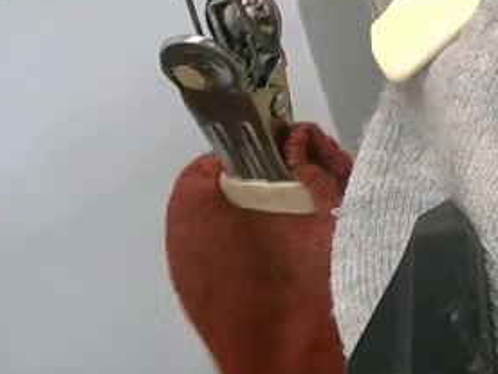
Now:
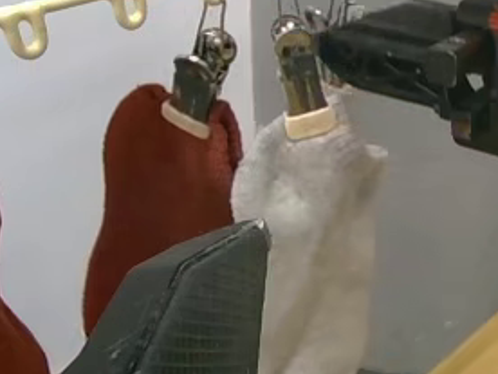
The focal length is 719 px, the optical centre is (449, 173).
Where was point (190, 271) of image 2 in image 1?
on the gripper
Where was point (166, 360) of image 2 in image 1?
on the gripper
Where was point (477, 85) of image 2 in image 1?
moved
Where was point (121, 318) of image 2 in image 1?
on the gripper
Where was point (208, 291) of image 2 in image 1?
on the gripper
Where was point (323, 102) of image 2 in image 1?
moved
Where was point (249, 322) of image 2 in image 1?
on the gripper
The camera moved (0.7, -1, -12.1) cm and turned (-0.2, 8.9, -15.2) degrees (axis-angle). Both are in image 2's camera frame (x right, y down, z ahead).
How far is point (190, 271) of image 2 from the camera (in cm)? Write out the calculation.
Match in image 1: it moves with the camera, so can't triangulate
Estimated depth ≈ 8.2 cm
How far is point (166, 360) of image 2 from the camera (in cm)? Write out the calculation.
Match in image 1: it moves with the camera, so can't triangulate
Estimated depth ≈ 7.0 cm
